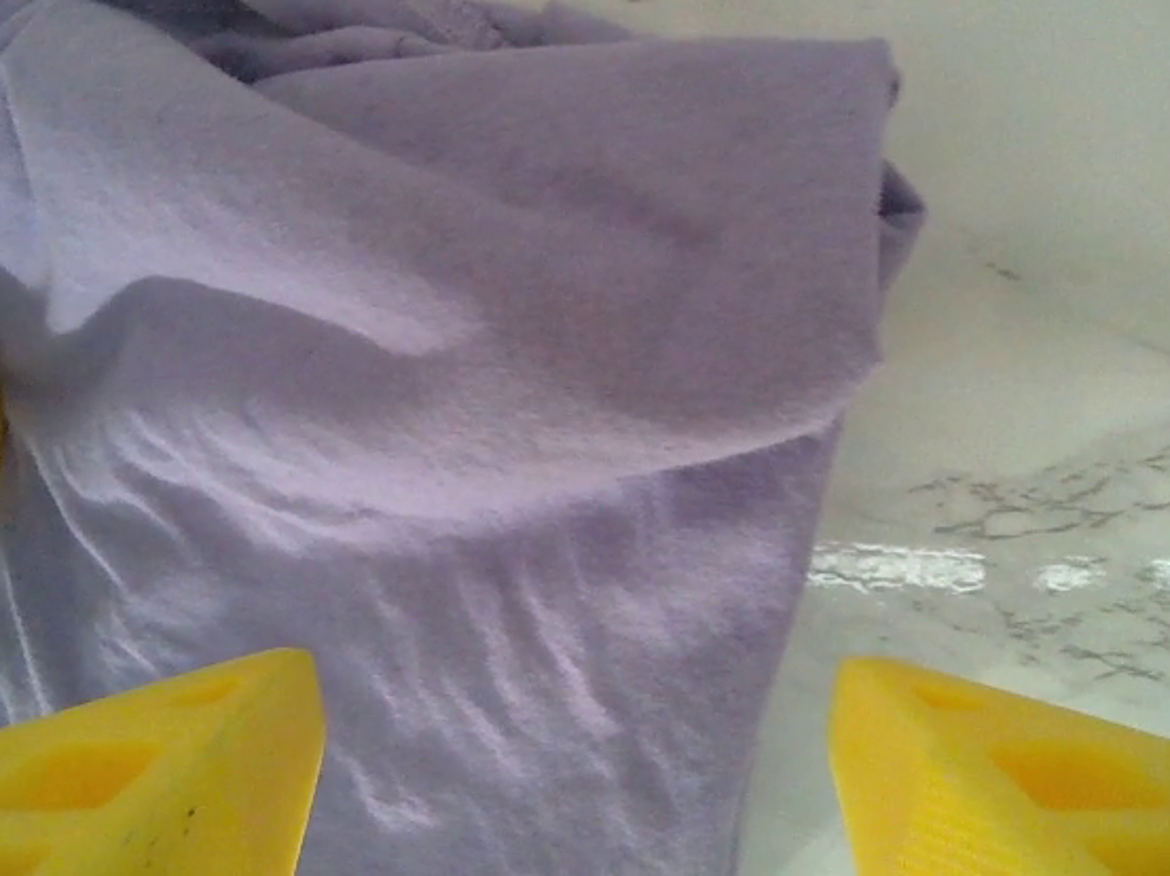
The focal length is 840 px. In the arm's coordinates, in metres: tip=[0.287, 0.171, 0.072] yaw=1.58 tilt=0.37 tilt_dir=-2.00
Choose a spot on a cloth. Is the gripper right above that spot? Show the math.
Cloth: pixel (428, 331)
Spot straight below the gripper: (683, 505)
Gap right in the image ≈ -0.034 m
Gap up in the image ≈ 0.032 m
Image right, in the arm's axes = (cos(yaw), sin(yaw)) = (cos(1.58), sin(1.58)) = (-0.009, 1.000)
Image up, in the arm's axes = (-sin(yaw), cos(yaw)) = (-1.000, -0.009)
Move = gap right × image right + gap up × image up = -0.034 × (-0.009, 1.000) + 0.032 × (-1.000, -0.009) = (-0.032, -0.034) m
Goal = tip + move = (0.287, 0.171) + (-0.032, -0.034) = (0.255, 0.137) m
Length of the move = √((-0.032)² + (-0.034)²) = 0.047 m
Lined up (within 0.02 m)? 0.047 ≥ 0.02, so no
